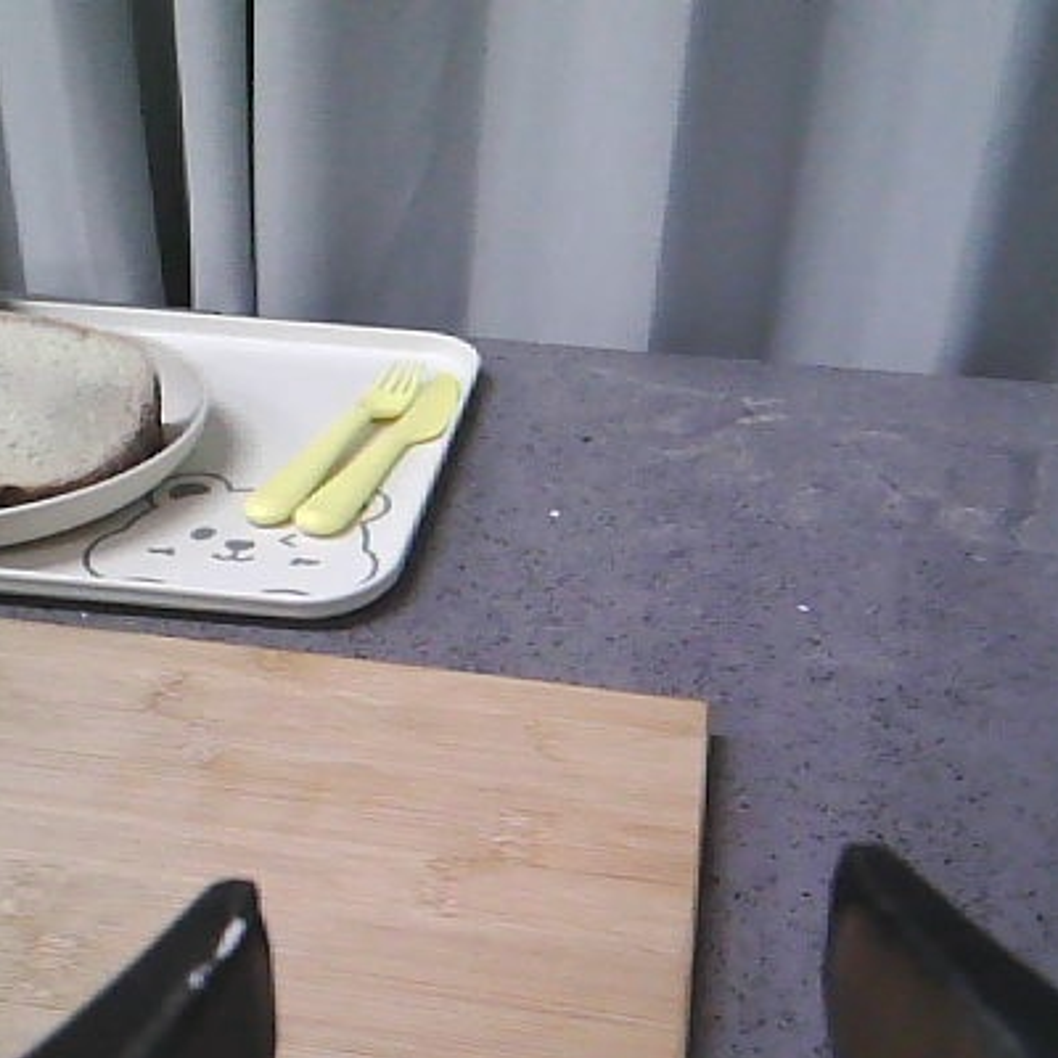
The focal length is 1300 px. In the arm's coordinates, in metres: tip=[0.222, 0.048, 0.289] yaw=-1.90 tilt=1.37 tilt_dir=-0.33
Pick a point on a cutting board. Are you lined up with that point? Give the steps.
Cutting board: at (228, 818)
Going straight down, the gripper lands: below the image
Offset right in the image ≈ -0.092 m
Offset up in the image ≈ 0.201 m
Image right, in the arm's axes = (cos(yaw), sin(yaw)) = (cos(-1.90), sin(-1.90)) = (-0.323, -0.946)
Image up, in the arm's axes = (-sin(yaw), cos(yaw)) = (0.946, -0.323)
Move = offset right · image right + offset up · image up = -0.092 · (-0.323, -0.946) + 0.201 · (0.946, -0.323) = (0.220, 0.022) m
New position = tip + move = (0.222, 0.048) + (0.220, 0.022) = (0.442, 0.070) m
Distance to move = √(0.220² + 0.022²) = 0.221 m
Lined up (within 0.02 m)? 0.221 ≥ 0.02, so no
